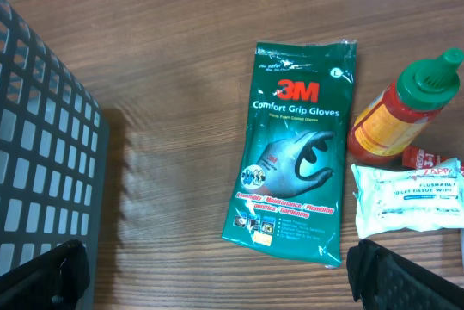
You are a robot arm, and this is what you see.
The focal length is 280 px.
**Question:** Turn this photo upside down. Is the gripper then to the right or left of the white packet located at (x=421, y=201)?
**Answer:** right

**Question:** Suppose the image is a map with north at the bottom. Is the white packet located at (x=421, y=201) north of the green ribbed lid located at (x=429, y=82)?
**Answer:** yes

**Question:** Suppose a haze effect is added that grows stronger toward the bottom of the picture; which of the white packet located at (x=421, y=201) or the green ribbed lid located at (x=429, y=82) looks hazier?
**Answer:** the white packet

